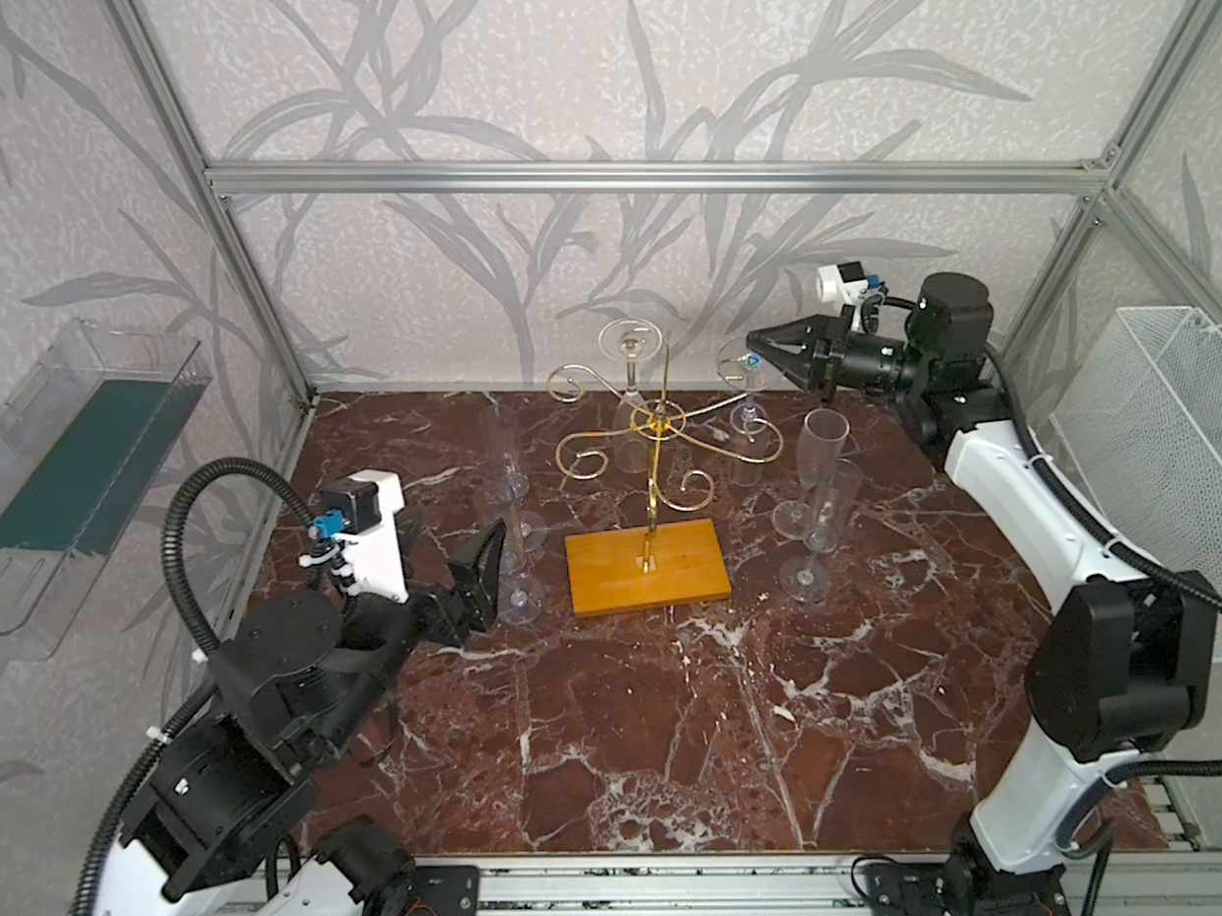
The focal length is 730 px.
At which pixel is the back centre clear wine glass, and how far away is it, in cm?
(629, 341), 81.2 cm
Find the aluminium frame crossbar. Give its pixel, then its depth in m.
(1039, 176), 0.960 m
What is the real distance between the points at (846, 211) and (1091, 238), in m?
0.341
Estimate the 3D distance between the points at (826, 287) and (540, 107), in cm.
43.7
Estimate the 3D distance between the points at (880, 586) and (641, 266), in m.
0.581
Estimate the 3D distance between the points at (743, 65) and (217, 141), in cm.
67.4
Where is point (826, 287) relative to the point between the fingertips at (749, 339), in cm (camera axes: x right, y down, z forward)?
8.0, -5.4, -0.8
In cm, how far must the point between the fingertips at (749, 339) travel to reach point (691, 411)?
9.8
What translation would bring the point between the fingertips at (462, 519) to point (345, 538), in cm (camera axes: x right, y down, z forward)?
-5.2, 0.2, -12.5
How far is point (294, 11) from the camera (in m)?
0.829
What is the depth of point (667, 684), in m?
0.908
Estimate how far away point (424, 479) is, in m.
1.118
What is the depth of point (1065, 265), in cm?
106.1
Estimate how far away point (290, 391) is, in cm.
123.6
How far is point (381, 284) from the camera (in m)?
1.118
